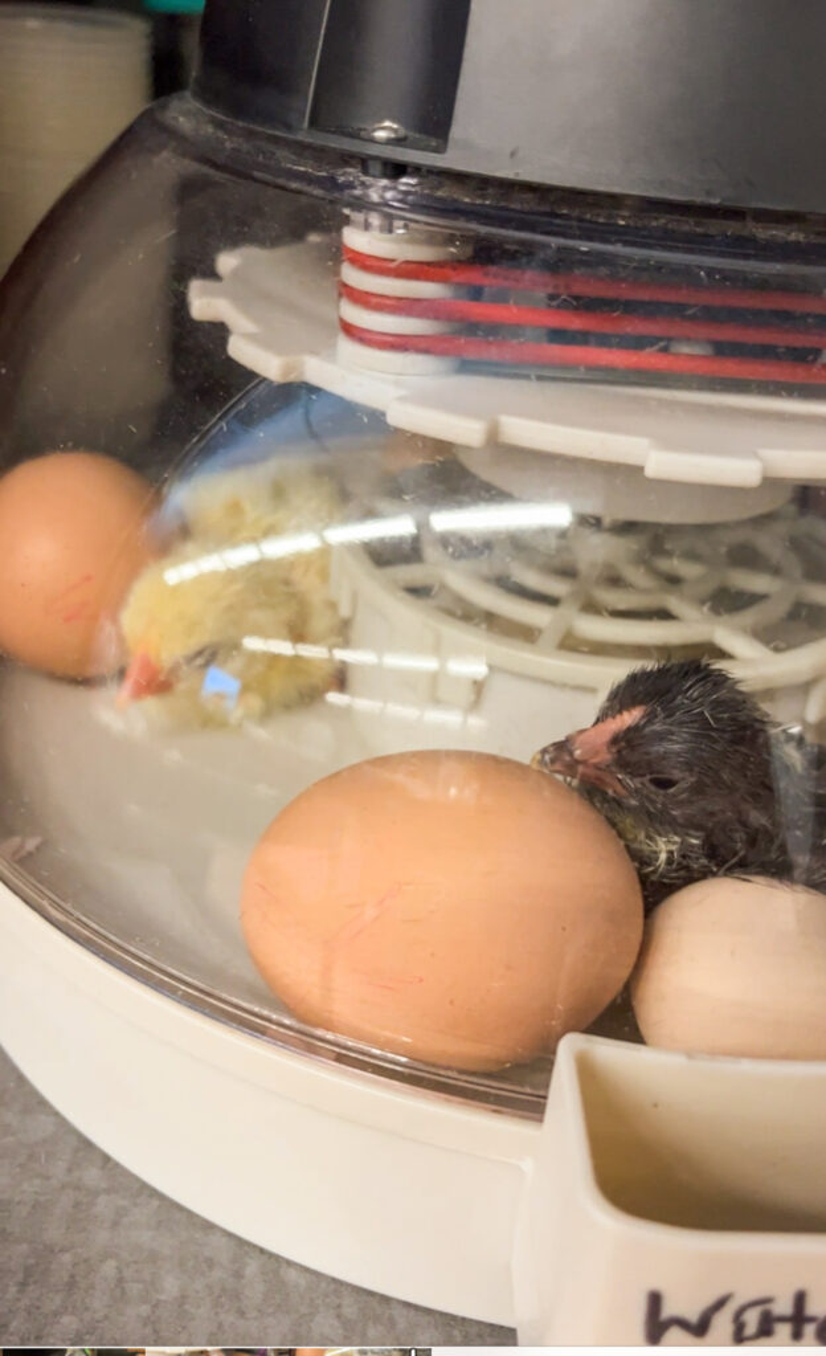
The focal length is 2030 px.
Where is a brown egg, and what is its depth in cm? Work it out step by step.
Pixel: (442, 909)
Endpoints: (244, 890), (641, 927)
Size in the image = √((641 - 244)² + (927 - 890)²) = 399 px
Real size ≈ 6.0 cm
Distance from the camera = focal length × real size / size in the image = 2030 × 6.0 / 399 = 30.5 cm
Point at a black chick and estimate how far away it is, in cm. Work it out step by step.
Pixel: (699, 780)
Endpoints: (591, 726), (824, 848)
Size in the image = √((824 - 591)² + (848 - 726)²) = 263 px
Real size ≈ 4.2 cm
Distance from the camera = focal length × real size / size in the image = 2030 × 4.2 / 263 = 32.4 cm
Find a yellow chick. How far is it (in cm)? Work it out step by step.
Pixel: (238, 601)
Endpoints: (182, 718), (301, 470)
Size in the image = √((301 - 182)² + (718 - 470)²) = 275 px
Real size ≈ 4.6 cm
Distance from the camera = focal length × real size / size in the image = 2030 × 4.6 / 275 = 34.0 cm
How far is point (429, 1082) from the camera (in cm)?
31.5
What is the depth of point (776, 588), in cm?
34.7
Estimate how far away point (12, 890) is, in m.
0.348
